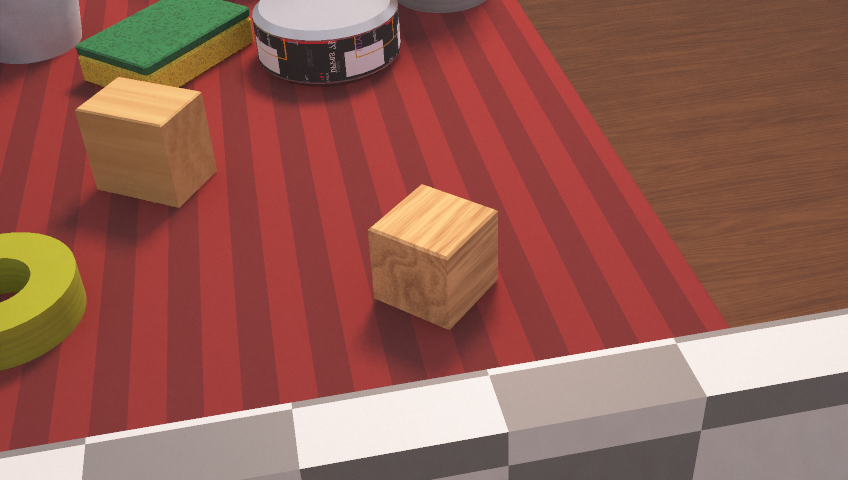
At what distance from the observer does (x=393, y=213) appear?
1.369 ft

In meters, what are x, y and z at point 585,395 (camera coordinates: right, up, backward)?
(0.037, -0.035, -0.232)

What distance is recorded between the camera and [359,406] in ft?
0.76

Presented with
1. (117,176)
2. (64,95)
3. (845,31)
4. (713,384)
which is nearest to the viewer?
(713,384)

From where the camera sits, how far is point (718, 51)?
6.559 feet

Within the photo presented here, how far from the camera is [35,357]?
413 mm

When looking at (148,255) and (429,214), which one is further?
(148,255)

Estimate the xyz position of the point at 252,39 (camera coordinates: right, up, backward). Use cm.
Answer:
(-10.6, 12.4, -63.0)

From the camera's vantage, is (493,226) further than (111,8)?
No

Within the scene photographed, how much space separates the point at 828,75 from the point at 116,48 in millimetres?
1629

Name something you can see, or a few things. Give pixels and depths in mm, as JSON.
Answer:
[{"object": "cube", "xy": [434, 255], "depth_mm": 395}, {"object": "block", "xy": [147, 141], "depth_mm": 474}]

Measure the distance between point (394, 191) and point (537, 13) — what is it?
5.754ft

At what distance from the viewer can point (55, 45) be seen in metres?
0.62

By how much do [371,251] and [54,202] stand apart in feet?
0.60

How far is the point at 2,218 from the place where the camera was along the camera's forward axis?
0.49 m

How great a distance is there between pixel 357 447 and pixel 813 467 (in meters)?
0.12

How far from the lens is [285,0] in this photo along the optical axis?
59.7 cm

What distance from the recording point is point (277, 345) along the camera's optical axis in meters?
0.41
